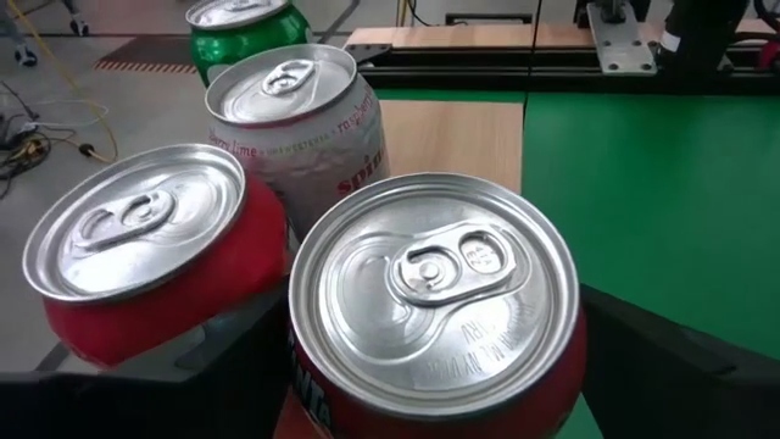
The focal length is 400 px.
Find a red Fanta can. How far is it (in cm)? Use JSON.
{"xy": [434, 323], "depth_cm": 6.8}
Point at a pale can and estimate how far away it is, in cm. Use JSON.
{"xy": [299, 128], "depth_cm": 12.3}
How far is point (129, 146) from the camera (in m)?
2.022
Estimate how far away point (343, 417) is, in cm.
6.7
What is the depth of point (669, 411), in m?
0.067
